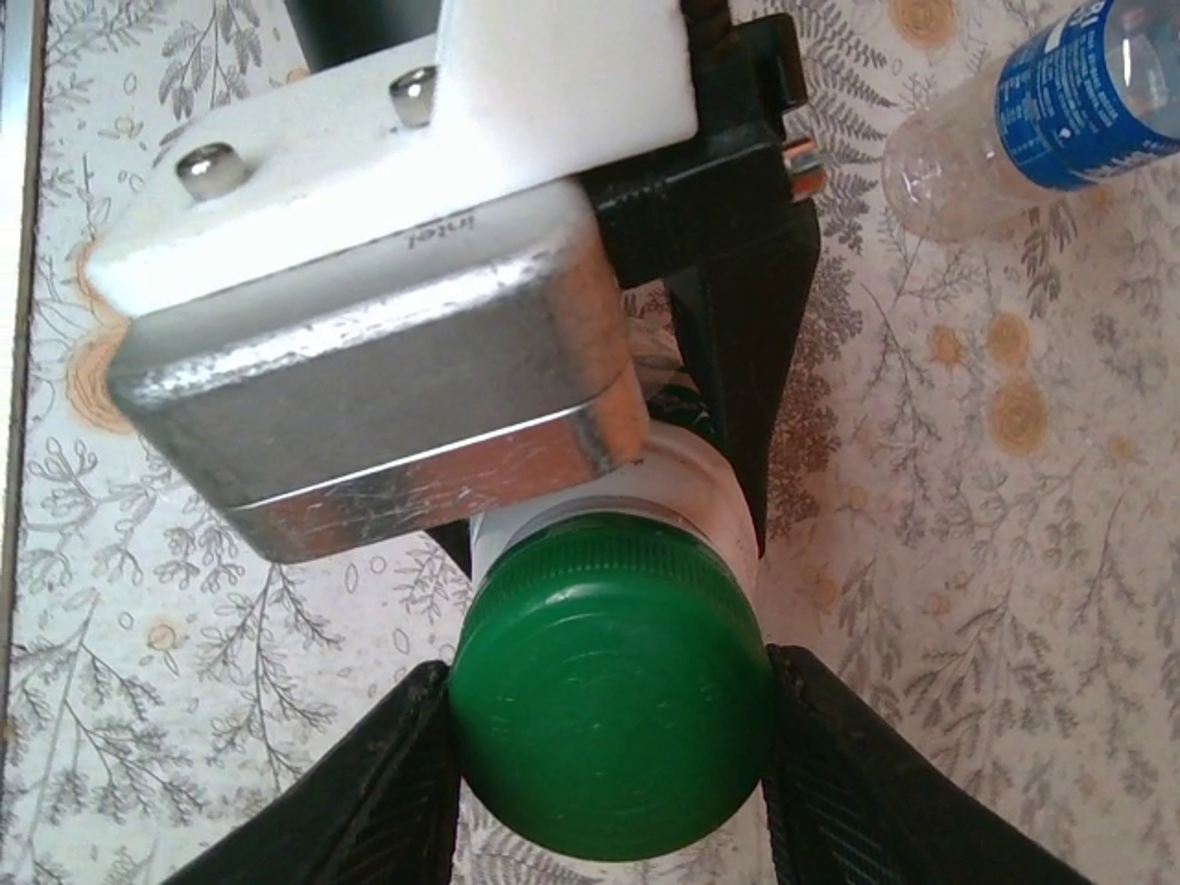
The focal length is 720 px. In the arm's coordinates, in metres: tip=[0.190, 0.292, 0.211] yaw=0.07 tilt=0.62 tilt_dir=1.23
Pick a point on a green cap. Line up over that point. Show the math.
Green cap: at (609, 729)
Going straight down, the gripper lands at: (607, 689)
Gap right in the picture ≈ -0.003 m
Gap up in the picture ≈ -0.002 m
Picture right, in the arm's axes = (cos(yaw), sin(yaw)) = (cos(0.07), sin(0.07)) = (0.998, 0.070)
Picture up, in the arm's axes = (-sin(yaw), cos(yaw)) = (-0.070, 0.998)
Move = gap right × picture right + gap up × picture up = -0.003 × (0.998, 0.070) + (-0.002) × (-0.070, 0.998) = (-0.003, -0.002) m
Target = tip + move = (0.190, 0.292) + (-0.003, -0.002) = (0.187, 0.290) m
Distance to move = √((-0.003)² + (-0.002)²) = 0.004 m
Lined up before the move (within 0.02 m)? 0.004 < 0.02, so yes
